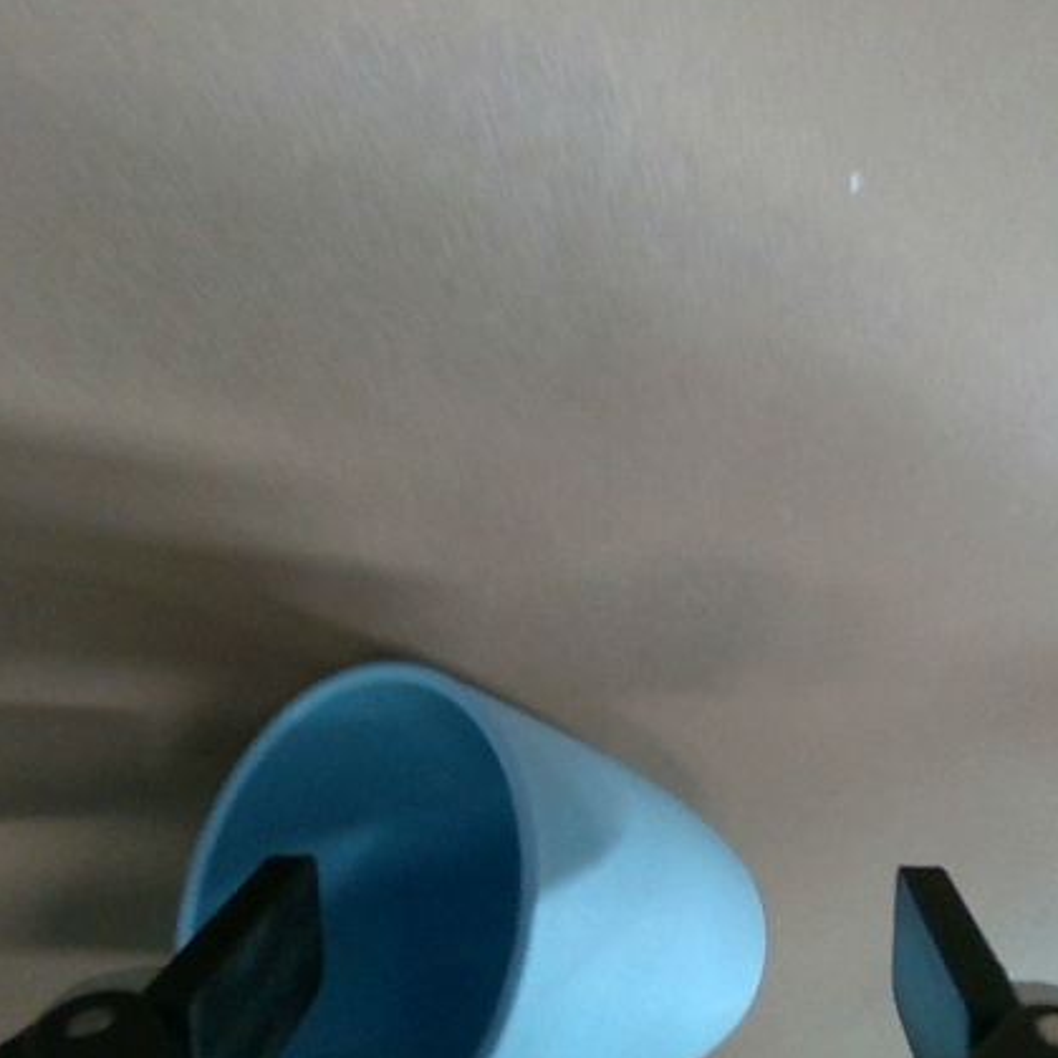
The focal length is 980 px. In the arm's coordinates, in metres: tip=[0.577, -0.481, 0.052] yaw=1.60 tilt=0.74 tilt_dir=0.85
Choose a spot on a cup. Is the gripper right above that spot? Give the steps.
Cup: at (614, 910)
Spot straight below the gripper: (608, 921)
Gap right in the picture ≈ 0.001 m
Gap up in the picture ≈ 0.002 m
Picture right, in the arm's axes = (cos(yaw), sin(yaw)) = (cos(1.60), sin(1.60)) = (-0.029, 1.000)
Picture up, in the arm's axes = (-sin(yaw), cos(yaw)) = (-1.000, -0.029)
Move = gap right · picture right + gap up · picture up = 0.001 · (-0.029, 1.000) + 0.002 · (-1.000, -0.029) = (-0.002, 0.001) m
Target = tip + move = (0.577, -0.481) + (-0.002, 0.001) = (0.575, -0.480) m
Distance to move = √((-0.002)² + 0.001²) = 0.002 m
Lined up (within 0.02 m)? 0.002 < 0.02, so yes
